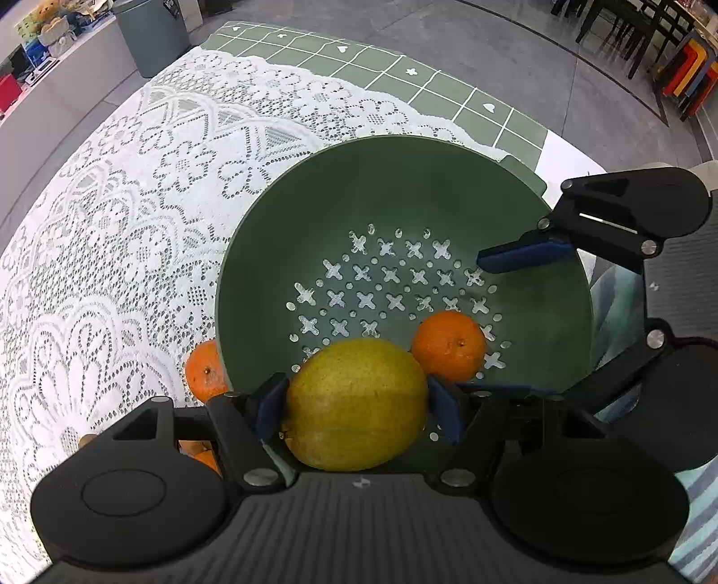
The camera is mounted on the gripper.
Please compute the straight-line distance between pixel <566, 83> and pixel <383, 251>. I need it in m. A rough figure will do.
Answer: about 1.45 m
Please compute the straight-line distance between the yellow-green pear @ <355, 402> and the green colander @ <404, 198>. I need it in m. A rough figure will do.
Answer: about 0.15 m
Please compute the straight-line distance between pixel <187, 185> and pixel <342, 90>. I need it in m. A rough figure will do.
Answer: about 0.19 m
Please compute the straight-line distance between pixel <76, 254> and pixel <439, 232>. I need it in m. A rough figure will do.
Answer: about 0.33 m
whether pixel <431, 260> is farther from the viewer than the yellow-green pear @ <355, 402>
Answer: yes
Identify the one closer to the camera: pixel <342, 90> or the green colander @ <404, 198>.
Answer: the green colander @ <404, 198>
